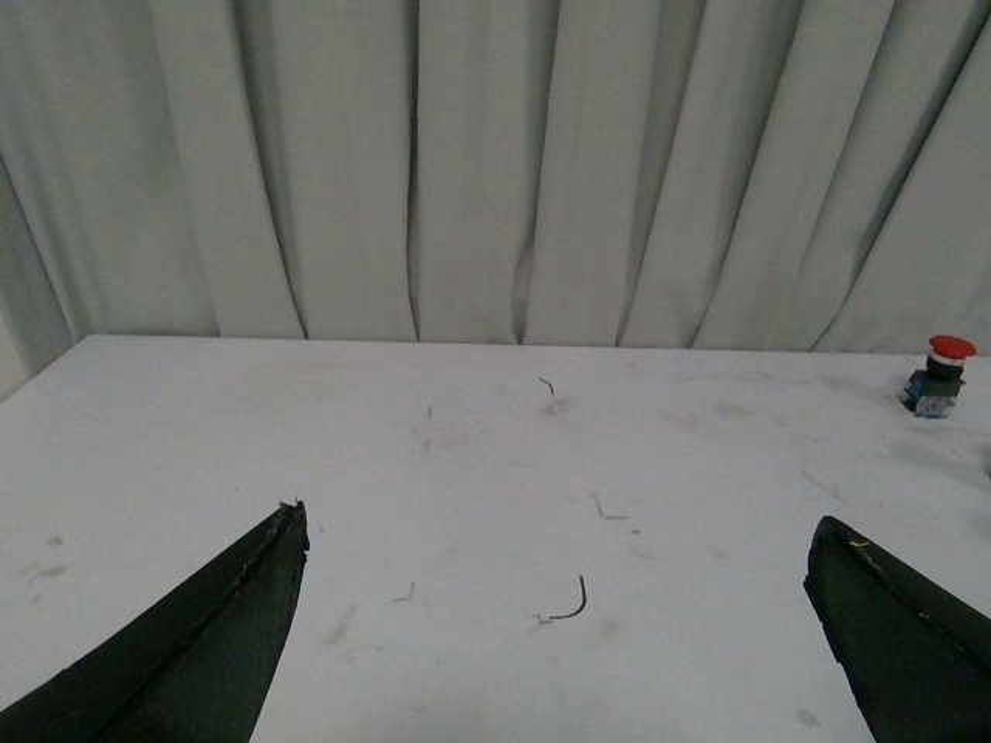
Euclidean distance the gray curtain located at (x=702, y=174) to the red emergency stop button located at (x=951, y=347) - 28.7 centimeters
